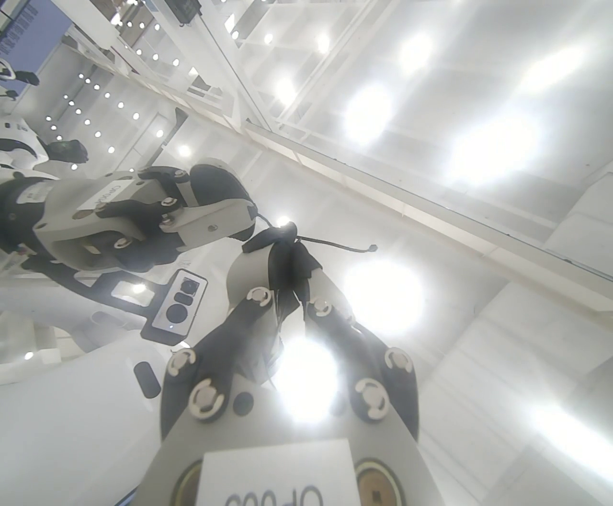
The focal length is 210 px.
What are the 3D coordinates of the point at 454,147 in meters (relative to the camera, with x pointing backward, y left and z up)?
(-2.429, -1.818, 1.182)

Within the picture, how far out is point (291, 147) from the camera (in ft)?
9.871

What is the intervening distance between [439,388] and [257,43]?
6.114 meters

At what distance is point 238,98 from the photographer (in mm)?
2954

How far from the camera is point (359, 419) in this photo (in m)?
0.062

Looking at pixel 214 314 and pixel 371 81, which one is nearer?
pixel 371 81

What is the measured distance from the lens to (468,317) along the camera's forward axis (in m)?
2.308

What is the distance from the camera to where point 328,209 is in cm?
338.7

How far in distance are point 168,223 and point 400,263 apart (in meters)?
3.057

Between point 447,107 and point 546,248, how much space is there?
80.92 inches

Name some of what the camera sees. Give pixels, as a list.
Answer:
- strap (335, 244)

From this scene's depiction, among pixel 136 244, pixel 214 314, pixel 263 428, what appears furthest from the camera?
pixel 214 314

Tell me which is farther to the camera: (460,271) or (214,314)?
(214,314)

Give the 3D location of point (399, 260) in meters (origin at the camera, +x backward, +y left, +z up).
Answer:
(-2.826, -1.388, -0.126)

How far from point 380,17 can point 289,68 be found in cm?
147.9

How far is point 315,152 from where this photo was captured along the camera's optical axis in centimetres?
285.6

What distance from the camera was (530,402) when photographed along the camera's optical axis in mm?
1760

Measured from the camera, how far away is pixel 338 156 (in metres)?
2.908
